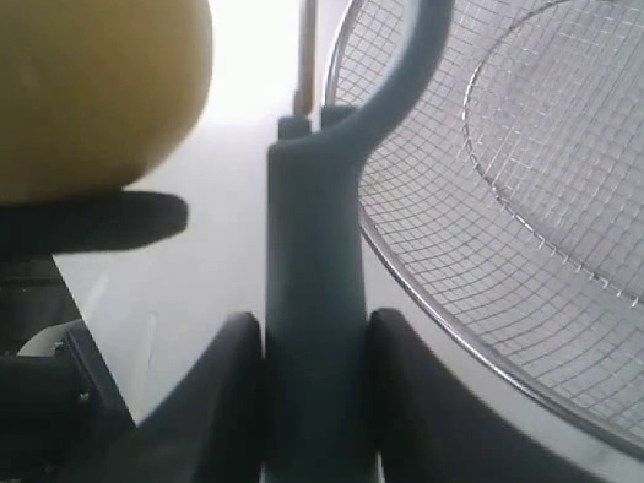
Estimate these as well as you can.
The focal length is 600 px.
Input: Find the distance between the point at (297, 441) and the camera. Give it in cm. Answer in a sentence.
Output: The camera is 10.2 cm from the point at (297, 441).
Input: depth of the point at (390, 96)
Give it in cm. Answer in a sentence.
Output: I'd estimate 11.2 cm.
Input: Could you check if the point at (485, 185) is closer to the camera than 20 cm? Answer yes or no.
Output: no
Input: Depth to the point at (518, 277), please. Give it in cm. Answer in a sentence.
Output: It's roughly 28.2 cm from the lens.
